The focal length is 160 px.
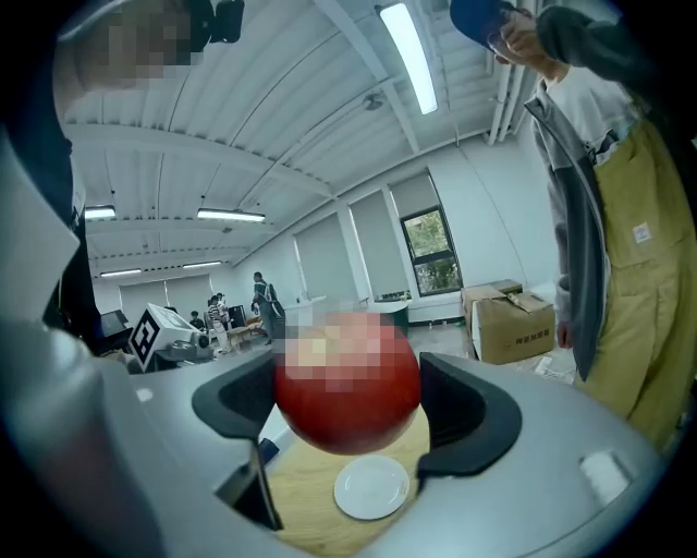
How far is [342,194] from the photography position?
10.506 feet

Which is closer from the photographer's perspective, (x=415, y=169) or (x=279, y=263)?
(x=415, y=169)

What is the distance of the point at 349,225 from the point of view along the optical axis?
3.178 meters

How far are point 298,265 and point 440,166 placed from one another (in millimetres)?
3629

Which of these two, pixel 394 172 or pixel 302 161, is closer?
pixel 302 161

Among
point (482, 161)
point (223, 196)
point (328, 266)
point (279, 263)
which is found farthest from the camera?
point (279, 263)

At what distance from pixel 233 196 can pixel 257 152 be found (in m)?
1.065

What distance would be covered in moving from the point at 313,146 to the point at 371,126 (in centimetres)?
80.7

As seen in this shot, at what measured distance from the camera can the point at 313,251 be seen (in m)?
3.795

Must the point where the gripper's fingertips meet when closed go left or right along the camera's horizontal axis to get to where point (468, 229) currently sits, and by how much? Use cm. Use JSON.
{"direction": "right", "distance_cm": 182.8}

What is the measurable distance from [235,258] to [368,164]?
508.2 centimetres

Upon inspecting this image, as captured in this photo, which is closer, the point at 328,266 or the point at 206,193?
the point at 206,193

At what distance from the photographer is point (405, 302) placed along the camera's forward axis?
2.580 metres

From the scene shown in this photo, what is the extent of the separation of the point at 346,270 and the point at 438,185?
2.300 meters

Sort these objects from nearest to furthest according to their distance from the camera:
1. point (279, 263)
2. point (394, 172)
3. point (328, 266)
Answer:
point (394, 172), point (328, 266), point (279, 263)

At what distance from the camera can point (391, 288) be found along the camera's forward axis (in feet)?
9.864

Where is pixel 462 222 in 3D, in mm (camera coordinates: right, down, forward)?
(1745, -754, 2153)

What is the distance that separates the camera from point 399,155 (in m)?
2.254

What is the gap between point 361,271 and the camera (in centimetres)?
314.3

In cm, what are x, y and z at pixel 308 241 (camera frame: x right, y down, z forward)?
(-93.5, -74.2, 383.6)

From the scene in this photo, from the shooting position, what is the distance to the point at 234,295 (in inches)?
215.01

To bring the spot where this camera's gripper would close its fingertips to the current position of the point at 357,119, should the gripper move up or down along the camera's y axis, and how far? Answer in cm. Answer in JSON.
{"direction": "up", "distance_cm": 186.4}

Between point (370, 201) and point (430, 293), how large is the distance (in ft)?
6.712

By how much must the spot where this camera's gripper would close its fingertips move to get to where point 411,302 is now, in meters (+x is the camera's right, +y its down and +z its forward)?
(1.090, 0.462, 2.570)

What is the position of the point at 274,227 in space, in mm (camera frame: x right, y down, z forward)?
(-1884, -1169, 3973)

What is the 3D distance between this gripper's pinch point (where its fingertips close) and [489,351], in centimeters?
172.0

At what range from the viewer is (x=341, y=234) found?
3.350m
